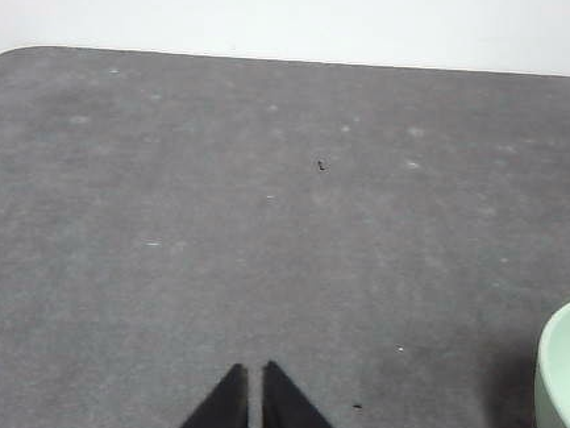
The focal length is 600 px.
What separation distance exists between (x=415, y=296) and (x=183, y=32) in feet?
1.583

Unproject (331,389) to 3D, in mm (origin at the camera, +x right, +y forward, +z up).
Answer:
(21, 277, -82)

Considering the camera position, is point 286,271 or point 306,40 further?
point 306,40

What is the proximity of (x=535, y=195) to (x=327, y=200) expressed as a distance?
16.1 centimetres

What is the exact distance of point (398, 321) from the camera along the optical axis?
0.322 metres

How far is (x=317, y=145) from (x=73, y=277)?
0.835 feet

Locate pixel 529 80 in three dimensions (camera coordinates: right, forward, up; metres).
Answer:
(0.280, 0.711, 0.152)

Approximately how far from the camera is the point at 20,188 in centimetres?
41.3

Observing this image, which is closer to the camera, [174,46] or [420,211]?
[420,211]

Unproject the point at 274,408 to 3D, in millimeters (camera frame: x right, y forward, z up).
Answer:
(-2, 99, -33)

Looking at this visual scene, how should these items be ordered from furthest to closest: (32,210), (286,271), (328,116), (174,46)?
(174,46), (328,116), (32,210), (286,271)

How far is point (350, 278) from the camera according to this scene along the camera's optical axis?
1.161ft

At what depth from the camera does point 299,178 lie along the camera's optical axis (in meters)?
0.460

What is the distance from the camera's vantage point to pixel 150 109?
0.559 m

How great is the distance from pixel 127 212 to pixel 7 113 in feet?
0.687

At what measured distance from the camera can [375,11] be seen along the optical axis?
0.701 meters

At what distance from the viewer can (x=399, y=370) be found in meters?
0.292

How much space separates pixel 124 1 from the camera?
0.681 metres

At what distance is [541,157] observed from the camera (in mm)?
528

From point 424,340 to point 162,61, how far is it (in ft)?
1.625

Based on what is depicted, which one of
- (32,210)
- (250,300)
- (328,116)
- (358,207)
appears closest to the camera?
(250,300)

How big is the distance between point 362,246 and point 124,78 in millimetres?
365

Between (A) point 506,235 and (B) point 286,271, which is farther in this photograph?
(A) point 506,235
